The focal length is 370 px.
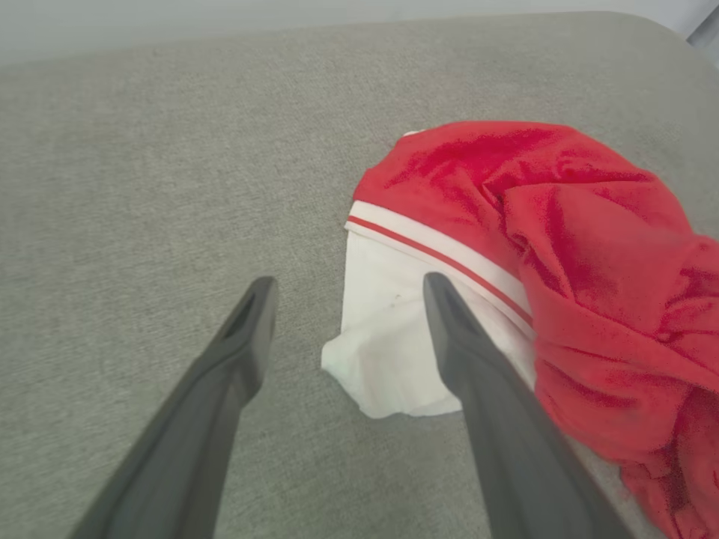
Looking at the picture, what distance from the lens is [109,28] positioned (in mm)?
384

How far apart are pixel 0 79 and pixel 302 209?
0.766 ft

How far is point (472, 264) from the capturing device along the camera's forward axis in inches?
7.63

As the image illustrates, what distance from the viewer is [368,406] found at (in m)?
0.158

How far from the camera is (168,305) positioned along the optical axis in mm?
177

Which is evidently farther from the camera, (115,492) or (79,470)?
(79,470)

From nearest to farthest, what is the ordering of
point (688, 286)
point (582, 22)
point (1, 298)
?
point (688, 286)
point (1, 298)
point (582, 22)

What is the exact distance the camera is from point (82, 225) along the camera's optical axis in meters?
0.190

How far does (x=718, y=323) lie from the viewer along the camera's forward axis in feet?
0.419

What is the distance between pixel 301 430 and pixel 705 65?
23.19 inches

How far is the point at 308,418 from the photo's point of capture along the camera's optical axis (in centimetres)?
16.4

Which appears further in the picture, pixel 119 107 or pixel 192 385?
pixel 119 107

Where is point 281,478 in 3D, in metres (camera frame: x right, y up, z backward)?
(-0.032, -0.087, -0.153)

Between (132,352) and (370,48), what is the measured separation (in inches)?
11.22

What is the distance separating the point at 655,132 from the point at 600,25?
182mm

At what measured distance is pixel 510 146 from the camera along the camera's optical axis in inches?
8.16

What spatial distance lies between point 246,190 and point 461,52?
0.240m

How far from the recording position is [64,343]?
163 mm

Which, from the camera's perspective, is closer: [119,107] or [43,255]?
[43,255]

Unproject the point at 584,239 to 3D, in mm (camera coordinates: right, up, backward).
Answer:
(101, 14, -160)

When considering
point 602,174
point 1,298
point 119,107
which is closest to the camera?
point 1,298

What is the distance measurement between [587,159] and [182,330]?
0.227 metres

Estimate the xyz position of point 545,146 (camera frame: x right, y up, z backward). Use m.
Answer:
(0.105, 0.069, -0.201)
